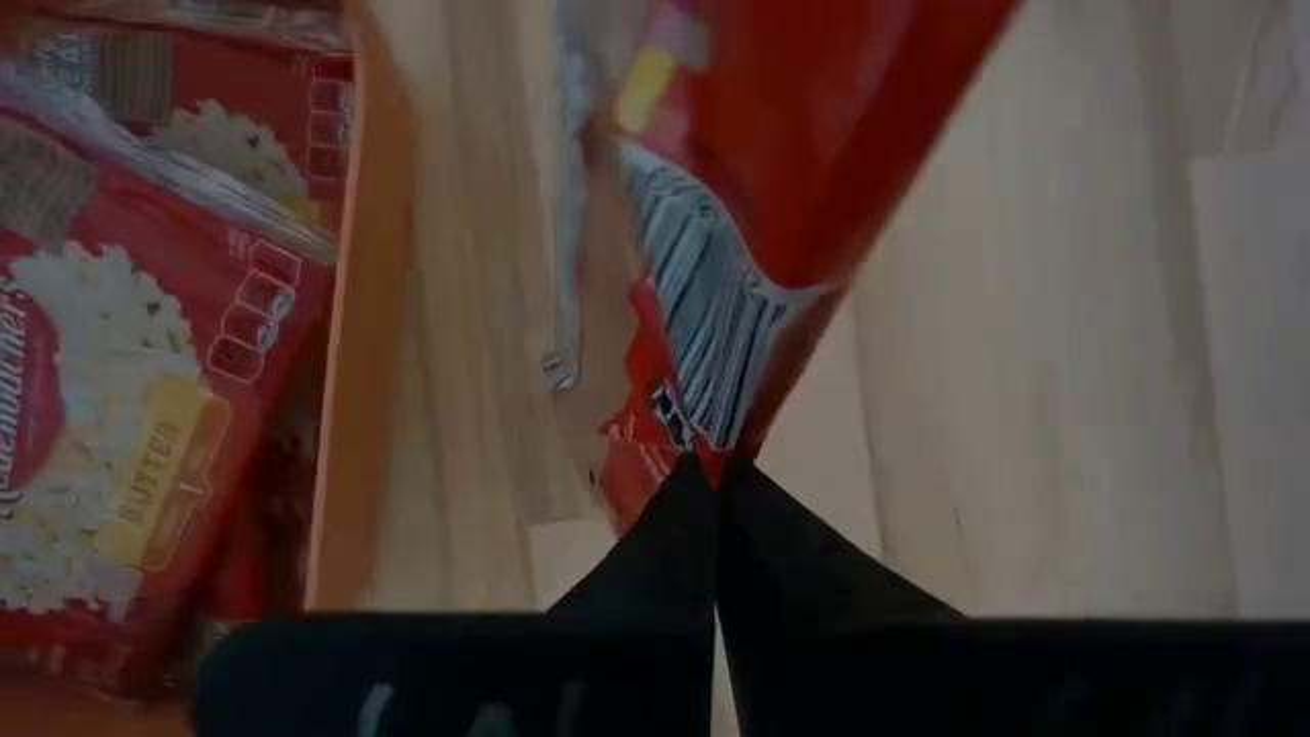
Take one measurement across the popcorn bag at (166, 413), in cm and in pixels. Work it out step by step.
Actual size ≈ 14.9 cm
Endpoints: (166, 154), (166, 662)
Size in the image = 662 − 154 = 508 px
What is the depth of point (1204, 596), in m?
0.26
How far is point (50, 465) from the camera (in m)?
0.18
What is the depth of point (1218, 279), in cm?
25.4
